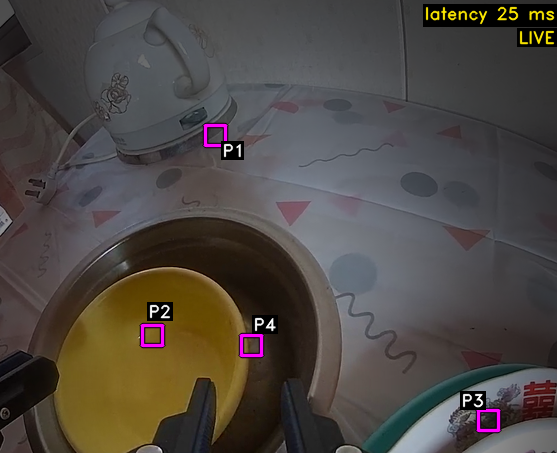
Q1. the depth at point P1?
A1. about 36.5 centimeters

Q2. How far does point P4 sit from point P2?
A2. about 6.1 centimeters

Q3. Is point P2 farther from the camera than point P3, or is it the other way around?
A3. point P2

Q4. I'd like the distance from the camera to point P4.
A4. about 18.2 centimeters

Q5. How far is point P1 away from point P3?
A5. about 34.9 centimeters

